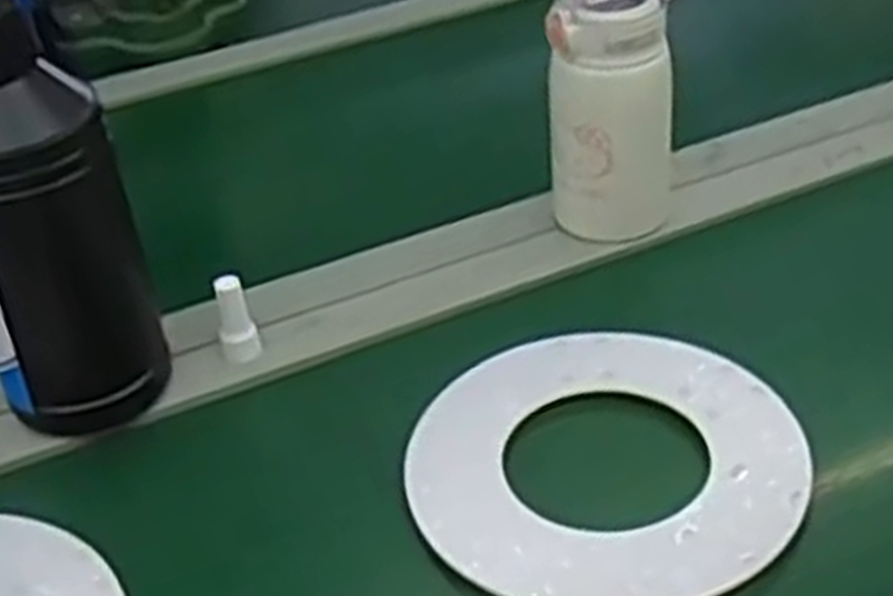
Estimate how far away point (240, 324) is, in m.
0.680
